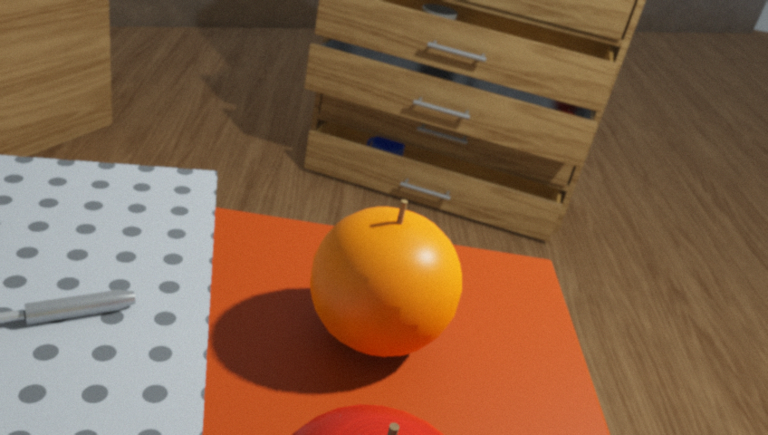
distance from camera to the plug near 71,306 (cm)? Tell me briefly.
Approximately 27.4 cm.
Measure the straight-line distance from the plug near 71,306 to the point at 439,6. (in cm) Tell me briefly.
~157.0 cm
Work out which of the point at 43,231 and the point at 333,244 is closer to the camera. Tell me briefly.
The point at 333,244 sits closer.
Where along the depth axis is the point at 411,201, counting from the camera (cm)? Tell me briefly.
Estimated at 184.5 cm.
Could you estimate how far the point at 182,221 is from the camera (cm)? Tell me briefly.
It's 34.8 cm away.
